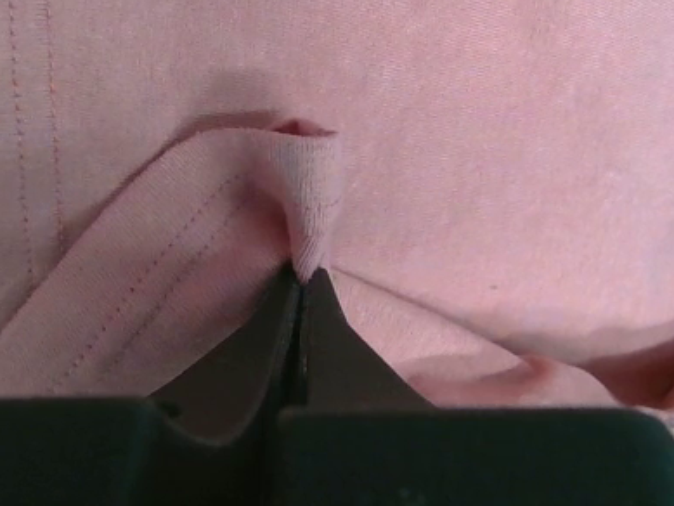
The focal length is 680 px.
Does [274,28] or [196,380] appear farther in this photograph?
[274,28]

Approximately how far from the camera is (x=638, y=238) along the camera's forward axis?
0.21 m

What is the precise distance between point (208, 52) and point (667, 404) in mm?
232

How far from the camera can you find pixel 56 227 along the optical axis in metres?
0.13

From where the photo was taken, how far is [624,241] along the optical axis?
212mm

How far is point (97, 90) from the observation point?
0.12m

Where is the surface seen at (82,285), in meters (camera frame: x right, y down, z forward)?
(-0.051, 0.006, 0.136)

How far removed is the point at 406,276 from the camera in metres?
0.18

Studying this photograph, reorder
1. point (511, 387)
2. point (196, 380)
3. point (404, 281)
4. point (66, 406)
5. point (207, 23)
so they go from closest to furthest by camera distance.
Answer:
point (66, 406)
point (196, 380)
point (207, 23)
point (404, 281)
point (511, 387)

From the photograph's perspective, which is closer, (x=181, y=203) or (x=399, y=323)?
(x=181, y=203)

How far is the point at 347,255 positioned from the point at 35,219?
0.07 metres

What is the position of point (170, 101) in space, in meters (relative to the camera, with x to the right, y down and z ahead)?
(-0.032, -0.029, 0.126)

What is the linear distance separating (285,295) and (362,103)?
0.154 ft

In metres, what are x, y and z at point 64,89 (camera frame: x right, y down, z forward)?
(-0.048, -0.029, 0.117)

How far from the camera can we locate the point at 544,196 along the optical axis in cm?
18.5

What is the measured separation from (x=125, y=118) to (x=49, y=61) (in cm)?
1.7

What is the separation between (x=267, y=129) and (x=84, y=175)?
0.122 ft

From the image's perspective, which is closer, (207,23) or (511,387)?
(207,23)

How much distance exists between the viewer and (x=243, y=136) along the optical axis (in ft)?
0.44

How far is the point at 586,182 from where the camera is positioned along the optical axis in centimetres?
19.0

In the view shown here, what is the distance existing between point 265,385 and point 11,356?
7.8cm

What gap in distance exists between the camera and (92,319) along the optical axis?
0.463ft

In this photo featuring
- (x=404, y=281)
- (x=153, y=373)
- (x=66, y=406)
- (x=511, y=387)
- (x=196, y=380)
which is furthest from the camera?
(x=511, y=387)
